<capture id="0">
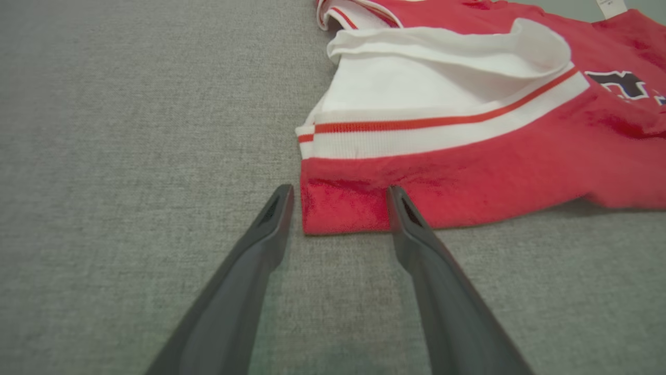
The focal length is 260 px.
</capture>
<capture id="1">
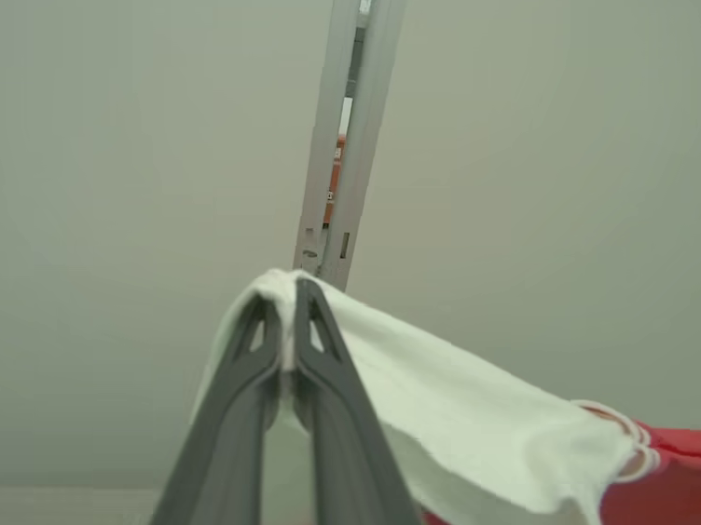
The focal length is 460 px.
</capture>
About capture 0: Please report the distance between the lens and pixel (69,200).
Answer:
9.7 cm
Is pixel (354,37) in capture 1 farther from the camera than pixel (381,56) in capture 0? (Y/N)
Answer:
Y
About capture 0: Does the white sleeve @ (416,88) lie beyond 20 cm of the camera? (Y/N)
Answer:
N
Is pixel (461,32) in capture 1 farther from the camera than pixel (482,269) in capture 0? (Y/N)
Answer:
Y
